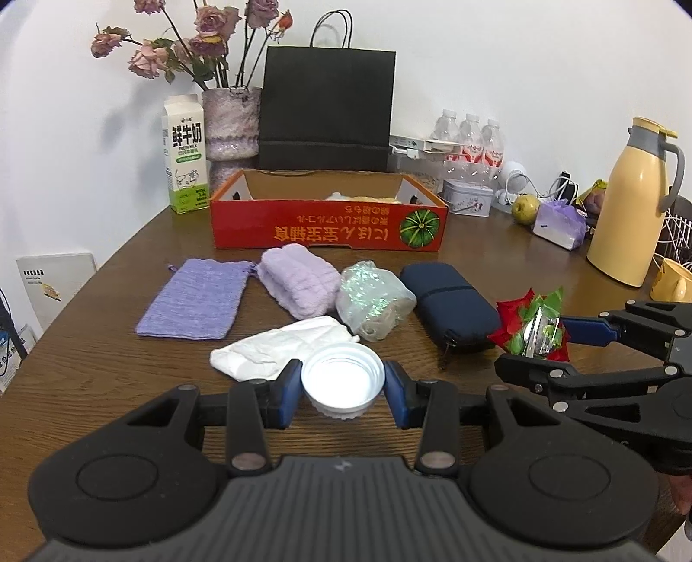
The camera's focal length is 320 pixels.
> Compute the depth difference, the surface at <482, 228> minus the white cap at pixel <343, 385>.
Around 43.3 cm deeper.
> I'm trying to tell which is farther from the camera, the surface at <186, 76> or the surface at <72, 343>.
The farther one is the surface at <186, 76>.
> Tell me the distance between the camera and the surface at <476, 283>.
The surface at <476, 283> sits about 38.5 cm away.
> Could you estimate how far the surface at <508, 408> is from the camera?
The depth is 8.0 cm.
> Can you tell me which is farther away, the surface at <533, 271> or the surface at <415, 346>?
The surface at <533, 271> is the more distant one.
> So how far is the surface at <415, 346> from the white cap at pixel <343, 385>?
Best guess: 14.8 cm.
> In three-dimensional space, how far apart are the surface at <508, 408> and the surface at <186, 76>?
Roughly 80.6 cm in a straight line.
